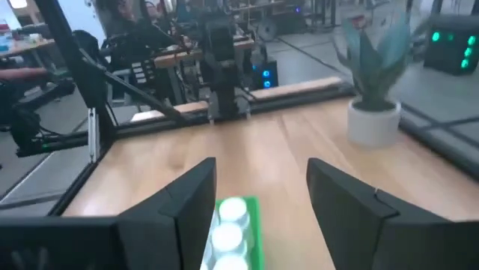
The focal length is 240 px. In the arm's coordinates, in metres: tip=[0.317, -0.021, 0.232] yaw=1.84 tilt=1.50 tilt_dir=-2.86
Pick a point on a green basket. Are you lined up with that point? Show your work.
Green basket: at (257, 255)
Going straight down, the gripper lands: below the image
Error right in the image: about -0.016 m
Error up in the image: about 0.095 m
Image right, in the arm's axes = (cos(yaw), sin(yaw)) = (cos(1.84), sin(1.84)) = (-0.266, 0.964)
Image up, in the arm's axes = (-sin(yaw), cos(yaw)) = (-0.964, -0.266)
Move = error right * image right + error up * image up = -0.016 * (-0.266, 0.964) + 0.095 * (-0.964, -0.266) = (-0.087, -0.041) m
Target = tip + move = (0.317, -0.021) + (-0.087, -0.041) = (0.230, -0.062) m
Distance to move = sqrt((-0.087)^2 + (-0.041)^2) = 0.096 m
Lined up (within 0.02 m)? 0.096 >= 0.02, so no
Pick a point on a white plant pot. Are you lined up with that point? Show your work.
White plant pot: at (371, 126)
Going straight down, the gripper lands: below the image
Error right in the image: about 0.226 m
Error up in the image: about 0.346 m
Image right, in the arm's axes = (cos(yaw), sin(yaw)) = (cos(1.84), sin(1.84)) = (-0.266, 0.964)
Image up, in the arm's axes = (-sin(yaw), cos(yaw)) = (-0.964, -0.266)
Move = error right * image right + error up * image up = 0.226 * (-0.266, 0.964) + 0.346 * (-0.964, -0.266) = (-0.394, 0.126) m
Target = tip + move = (0.317, -0.021) + (-0.394, 0.126) = (-0.077, 0.105) m
Distance to move = sqrt((-0.394)^2 + 0.126^2) = 0.414 m
Lined up (within 0.02 m)? 0.414 >= 0.02, so no
